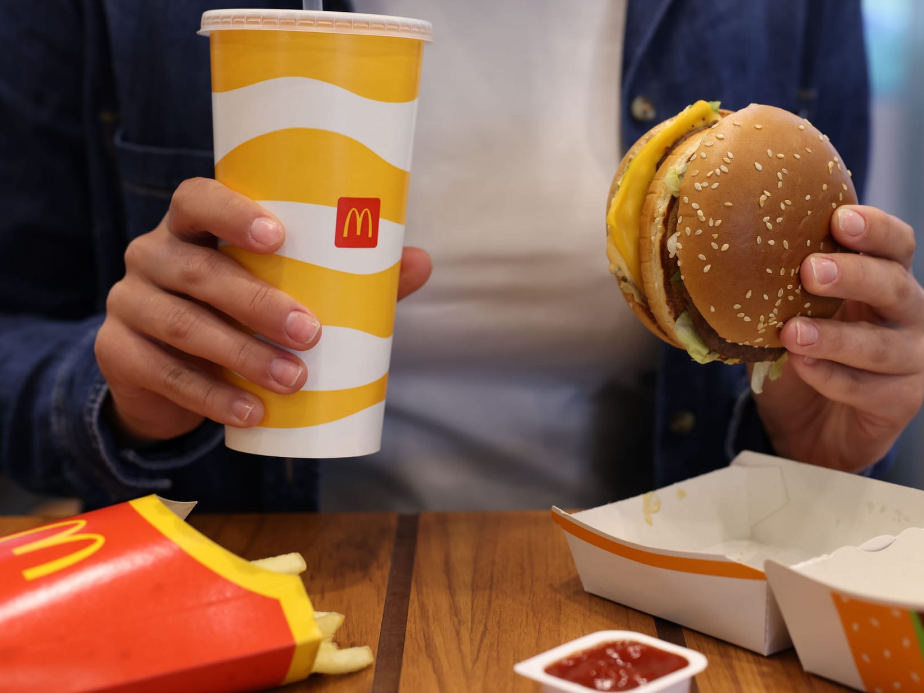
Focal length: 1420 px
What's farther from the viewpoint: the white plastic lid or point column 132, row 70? point column 132, row 70
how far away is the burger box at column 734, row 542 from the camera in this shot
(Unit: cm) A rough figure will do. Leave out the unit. 61
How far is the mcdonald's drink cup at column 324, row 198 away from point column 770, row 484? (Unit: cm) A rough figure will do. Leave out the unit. 23
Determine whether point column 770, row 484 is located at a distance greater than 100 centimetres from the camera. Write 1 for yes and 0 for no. 0
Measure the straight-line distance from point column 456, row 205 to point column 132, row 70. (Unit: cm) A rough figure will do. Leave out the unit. 18
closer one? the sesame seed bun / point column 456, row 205 sesame seed bun
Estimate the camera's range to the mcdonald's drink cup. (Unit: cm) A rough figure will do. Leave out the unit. 54
